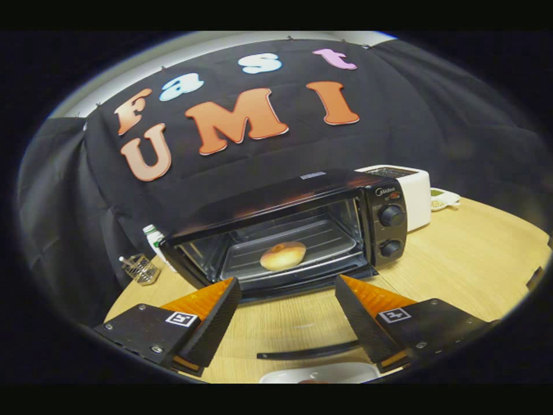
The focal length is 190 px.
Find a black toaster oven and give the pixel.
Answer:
(292,230)

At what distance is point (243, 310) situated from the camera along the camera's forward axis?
0.29 meters

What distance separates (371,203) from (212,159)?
2.227 ft

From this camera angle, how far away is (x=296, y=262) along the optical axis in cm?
27.3

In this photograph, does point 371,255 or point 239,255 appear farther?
point 239,255

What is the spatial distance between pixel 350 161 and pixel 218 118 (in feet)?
1.92

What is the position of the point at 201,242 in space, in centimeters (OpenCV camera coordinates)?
(-13.7, 7.1, 32.0)

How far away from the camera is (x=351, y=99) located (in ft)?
2.04

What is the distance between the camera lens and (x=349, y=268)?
0.853 feet

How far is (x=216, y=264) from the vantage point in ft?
1.07

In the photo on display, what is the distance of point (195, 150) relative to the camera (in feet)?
2.34

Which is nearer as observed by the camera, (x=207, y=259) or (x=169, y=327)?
(x=169, y=327)

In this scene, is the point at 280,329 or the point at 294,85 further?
the point at 294,85

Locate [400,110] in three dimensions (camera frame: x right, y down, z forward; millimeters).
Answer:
(564, -529, 616)

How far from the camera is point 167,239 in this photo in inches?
9.30

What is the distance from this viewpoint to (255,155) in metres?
0.73

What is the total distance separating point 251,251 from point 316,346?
235 millimetres

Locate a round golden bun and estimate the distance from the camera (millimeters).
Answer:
[283,256], 279 millimeters

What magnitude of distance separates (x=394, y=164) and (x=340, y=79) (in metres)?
0.50
